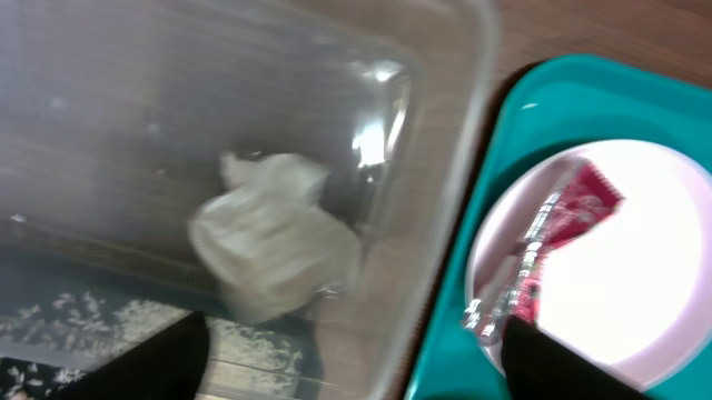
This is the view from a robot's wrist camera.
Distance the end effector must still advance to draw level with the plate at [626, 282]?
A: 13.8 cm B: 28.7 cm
A: 13.8 cm
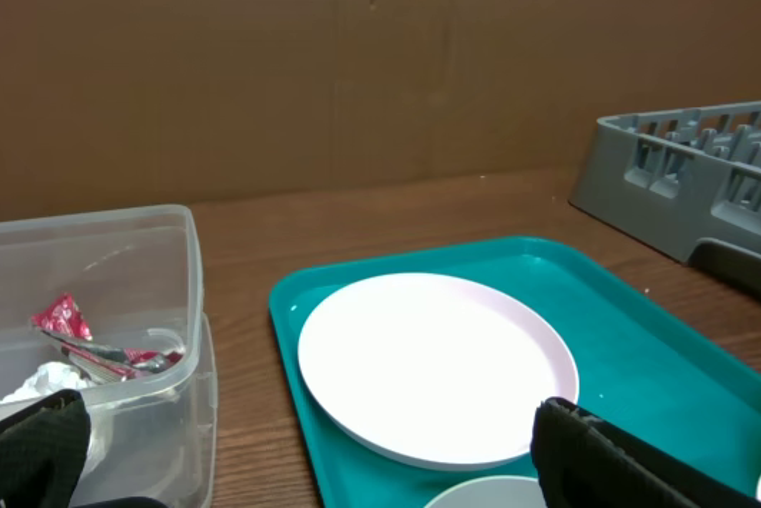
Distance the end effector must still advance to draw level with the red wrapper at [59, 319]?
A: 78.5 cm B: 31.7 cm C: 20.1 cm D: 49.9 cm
C: 20.1 cm
